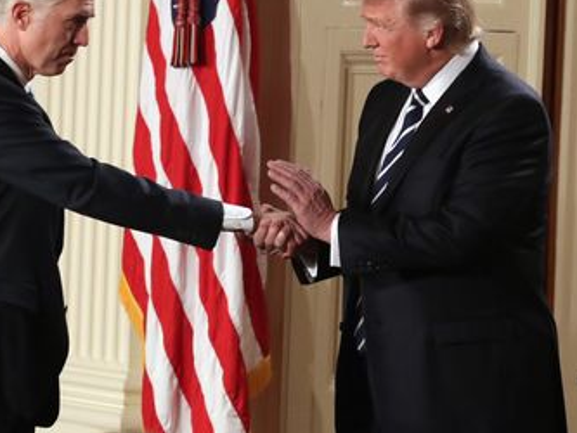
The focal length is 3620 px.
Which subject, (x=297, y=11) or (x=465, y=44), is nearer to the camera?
(x=465, y=44)

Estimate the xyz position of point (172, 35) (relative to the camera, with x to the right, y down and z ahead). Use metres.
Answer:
(-0.30, -0.46, 9.22)

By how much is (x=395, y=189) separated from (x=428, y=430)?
532 millimetres

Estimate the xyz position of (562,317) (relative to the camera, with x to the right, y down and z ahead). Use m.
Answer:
(0.76, 0.28, 10.13)

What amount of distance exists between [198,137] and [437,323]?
1.76 meters

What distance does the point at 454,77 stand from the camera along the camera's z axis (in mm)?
7599

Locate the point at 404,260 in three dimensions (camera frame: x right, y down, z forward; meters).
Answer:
(0.24, 0.09, 7.43)

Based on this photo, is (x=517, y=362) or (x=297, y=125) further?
(x=297, y=125)

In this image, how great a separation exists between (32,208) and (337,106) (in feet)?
7.19

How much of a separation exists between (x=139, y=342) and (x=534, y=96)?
8.33 ft

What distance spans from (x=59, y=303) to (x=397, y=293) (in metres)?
0.72

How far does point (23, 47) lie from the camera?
746cm

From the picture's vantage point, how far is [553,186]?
10130mm

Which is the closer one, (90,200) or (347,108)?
(90,200)

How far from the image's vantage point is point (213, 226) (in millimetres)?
7909

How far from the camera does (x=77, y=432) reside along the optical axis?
10.00m

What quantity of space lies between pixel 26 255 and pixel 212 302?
191 cm

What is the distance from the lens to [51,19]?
7.42m

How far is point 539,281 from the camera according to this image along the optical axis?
772 centimetres

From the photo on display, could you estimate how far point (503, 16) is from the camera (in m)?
9.80

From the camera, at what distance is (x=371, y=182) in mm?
7819
